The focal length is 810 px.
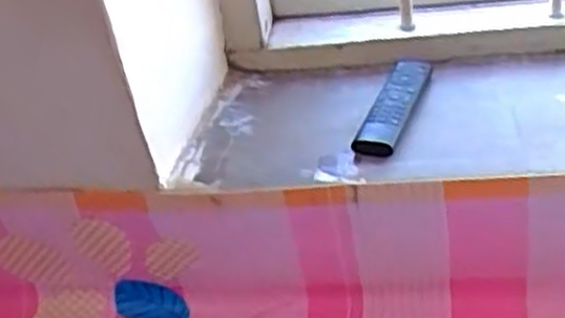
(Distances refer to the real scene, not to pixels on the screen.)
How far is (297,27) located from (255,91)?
0.370 feet

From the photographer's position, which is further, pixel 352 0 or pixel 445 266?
pixel 352 0

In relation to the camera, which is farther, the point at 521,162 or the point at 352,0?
the point at 352,0

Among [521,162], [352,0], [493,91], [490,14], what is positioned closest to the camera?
[521,162]

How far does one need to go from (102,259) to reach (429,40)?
18.23 inches

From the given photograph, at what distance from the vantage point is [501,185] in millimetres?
750

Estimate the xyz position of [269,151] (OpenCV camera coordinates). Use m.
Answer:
(-0.013, -0.008, 0.848)

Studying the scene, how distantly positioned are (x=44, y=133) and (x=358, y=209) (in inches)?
12.78

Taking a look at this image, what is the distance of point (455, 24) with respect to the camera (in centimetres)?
94.3

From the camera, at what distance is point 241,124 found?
0.898 m

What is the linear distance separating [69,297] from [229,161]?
24.3 cm

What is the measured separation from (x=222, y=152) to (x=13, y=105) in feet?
0.694

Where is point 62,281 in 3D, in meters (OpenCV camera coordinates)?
(-0.237, 0.133, 0.886)

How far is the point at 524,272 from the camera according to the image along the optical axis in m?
0.797

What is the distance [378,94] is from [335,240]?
17.8cm

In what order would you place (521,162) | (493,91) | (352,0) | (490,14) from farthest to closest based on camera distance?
(352,0) → (490,14) → (493,91) → (521,162)

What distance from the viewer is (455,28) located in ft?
3.105

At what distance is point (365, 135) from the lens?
0.807 meters

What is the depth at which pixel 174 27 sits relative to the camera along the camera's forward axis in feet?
3.182

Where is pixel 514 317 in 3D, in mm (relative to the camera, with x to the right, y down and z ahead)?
(241, 165, 821)

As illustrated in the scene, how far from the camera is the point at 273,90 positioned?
3.145 ft

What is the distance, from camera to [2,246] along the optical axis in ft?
2.903

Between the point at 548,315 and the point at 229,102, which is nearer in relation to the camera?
the point at 548,315
